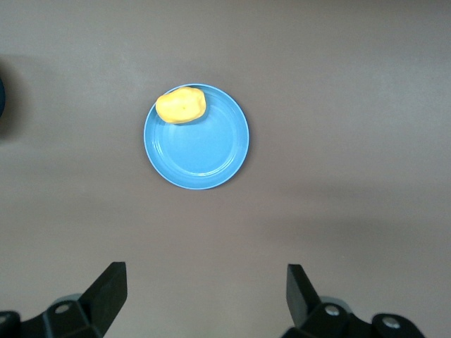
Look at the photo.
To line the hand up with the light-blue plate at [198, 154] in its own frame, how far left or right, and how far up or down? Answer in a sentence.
It's 4.2 cm left and 4.7 cm up in the gripper's frame.

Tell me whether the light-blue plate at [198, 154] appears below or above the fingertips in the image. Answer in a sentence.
The light-blue plate at [198, 154] appears above the fingertips in the image.

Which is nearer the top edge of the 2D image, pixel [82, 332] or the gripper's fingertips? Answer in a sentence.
The gripper's fingertips are closer to the top edge than pixel [82, 332].

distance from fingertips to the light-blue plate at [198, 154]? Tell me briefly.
38.5 cm away.

